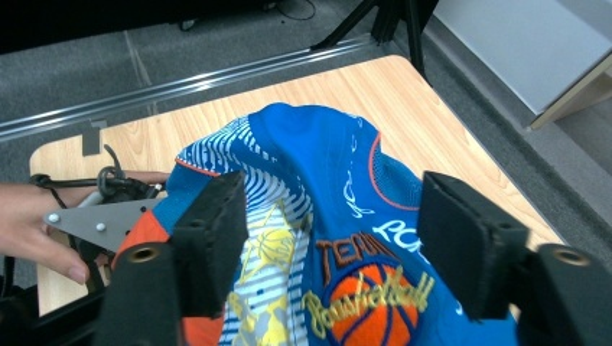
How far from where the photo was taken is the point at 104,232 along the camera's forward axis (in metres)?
0.23

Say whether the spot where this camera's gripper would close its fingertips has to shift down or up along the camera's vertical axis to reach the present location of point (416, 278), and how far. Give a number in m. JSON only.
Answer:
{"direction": "down", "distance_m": 0.027}

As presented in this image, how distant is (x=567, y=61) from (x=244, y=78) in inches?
50.11

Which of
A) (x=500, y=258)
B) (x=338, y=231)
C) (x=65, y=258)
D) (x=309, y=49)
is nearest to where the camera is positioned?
(x=500, y=258)

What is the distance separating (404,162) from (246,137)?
0.37 meters

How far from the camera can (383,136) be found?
1.583 ft

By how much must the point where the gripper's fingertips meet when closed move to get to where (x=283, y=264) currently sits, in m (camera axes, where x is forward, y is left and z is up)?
(0.005, 0.017, -0.026)

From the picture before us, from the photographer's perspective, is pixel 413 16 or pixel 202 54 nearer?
pixel 413 16

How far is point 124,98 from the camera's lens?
1247 mm

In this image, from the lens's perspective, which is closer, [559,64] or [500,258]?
[500,258]

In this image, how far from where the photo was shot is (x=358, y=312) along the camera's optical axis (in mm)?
99

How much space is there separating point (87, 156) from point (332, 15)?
157.9cm

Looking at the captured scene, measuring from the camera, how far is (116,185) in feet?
0.88

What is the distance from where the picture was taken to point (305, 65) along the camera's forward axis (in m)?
1.49

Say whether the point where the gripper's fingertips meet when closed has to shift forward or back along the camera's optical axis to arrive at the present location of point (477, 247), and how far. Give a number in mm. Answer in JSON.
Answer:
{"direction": "back", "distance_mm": 42}

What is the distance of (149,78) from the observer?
1.32 metres

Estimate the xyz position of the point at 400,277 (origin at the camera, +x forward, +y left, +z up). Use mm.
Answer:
(103, -32, -34)

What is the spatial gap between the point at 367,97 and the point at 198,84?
3.354 feet

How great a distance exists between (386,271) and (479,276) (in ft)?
0.12

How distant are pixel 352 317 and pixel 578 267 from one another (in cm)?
6.1

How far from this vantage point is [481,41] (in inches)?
56.59

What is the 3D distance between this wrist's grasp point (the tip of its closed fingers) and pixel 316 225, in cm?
1.2

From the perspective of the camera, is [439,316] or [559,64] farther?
[559,64]

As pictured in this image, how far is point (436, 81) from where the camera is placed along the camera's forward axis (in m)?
1.52

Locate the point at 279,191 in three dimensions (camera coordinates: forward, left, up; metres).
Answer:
(0.137, 0.011, -0.008)

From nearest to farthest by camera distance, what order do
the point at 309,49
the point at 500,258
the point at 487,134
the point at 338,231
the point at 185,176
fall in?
the point at 500,258
the point at 338,231
the point at 185,176
the point at 487,134
the point at 309,49

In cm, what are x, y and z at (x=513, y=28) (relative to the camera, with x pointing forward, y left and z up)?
(129.3, -86.8, 60.8)
